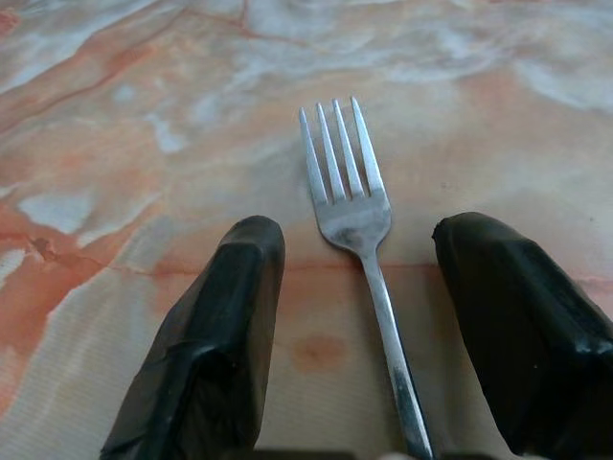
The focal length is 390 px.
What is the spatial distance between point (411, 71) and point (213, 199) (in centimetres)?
10.3

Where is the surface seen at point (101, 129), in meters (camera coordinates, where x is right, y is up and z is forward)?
(-0.098, 0.046, 0.179)

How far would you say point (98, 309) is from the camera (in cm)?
12.5

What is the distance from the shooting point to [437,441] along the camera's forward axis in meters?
0.089

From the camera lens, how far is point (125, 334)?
0.119 meters

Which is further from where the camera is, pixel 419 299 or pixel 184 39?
pixel 184 39

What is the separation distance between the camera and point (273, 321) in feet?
0.302

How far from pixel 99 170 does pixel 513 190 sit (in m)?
0.163

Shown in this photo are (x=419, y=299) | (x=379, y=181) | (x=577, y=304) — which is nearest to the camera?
(x=577, y=304)

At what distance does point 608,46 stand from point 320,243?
0.486ft

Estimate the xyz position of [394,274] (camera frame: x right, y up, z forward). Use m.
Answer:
(0.026, -0.014, 0.114)

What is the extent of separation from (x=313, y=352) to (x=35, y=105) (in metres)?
0.198

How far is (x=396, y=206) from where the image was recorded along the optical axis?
0.128m

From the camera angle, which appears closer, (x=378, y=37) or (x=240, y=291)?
(x=240, y=291)

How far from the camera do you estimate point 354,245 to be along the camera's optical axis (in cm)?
12.0

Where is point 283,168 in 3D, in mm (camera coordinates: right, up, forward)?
(-10, 22, 146)

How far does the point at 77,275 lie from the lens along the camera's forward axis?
13.4 centimetres

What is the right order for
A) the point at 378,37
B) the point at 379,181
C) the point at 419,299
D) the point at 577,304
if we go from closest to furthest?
the point at 577,304, the point at 419,299, the point at 379,181, the point at 378,37

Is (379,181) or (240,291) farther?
(379,181)

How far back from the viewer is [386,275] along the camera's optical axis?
0.375 ft

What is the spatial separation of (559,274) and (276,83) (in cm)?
14.6

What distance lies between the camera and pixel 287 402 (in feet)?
0.326

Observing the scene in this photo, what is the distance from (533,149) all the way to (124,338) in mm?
151
